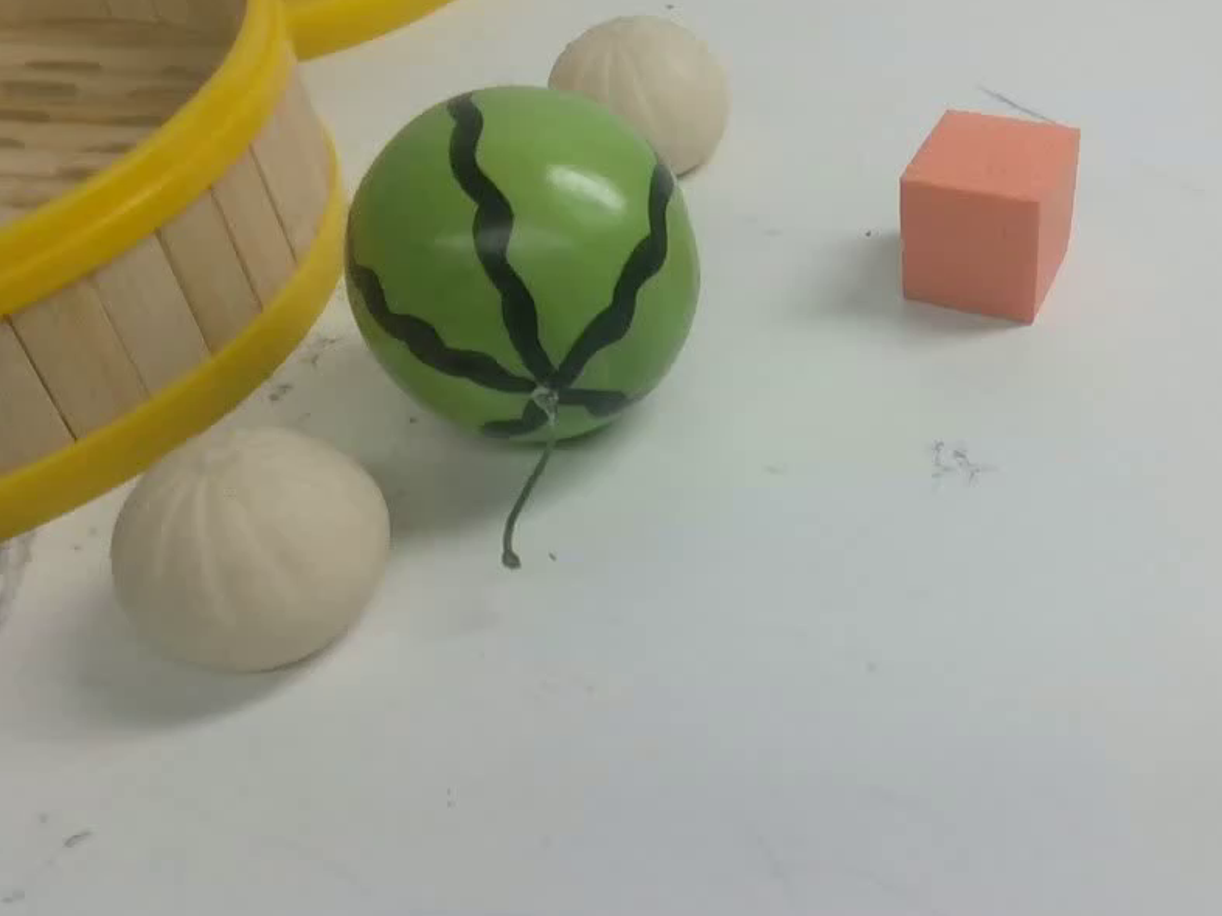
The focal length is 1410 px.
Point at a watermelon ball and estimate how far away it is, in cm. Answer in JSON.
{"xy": [519, 264], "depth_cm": 27.2}
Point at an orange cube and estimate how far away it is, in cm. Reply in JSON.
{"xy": [988, 179], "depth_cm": 32.4}
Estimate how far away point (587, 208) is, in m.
0.277
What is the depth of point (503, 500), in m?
0.308
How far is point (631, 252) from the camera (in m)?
0.283
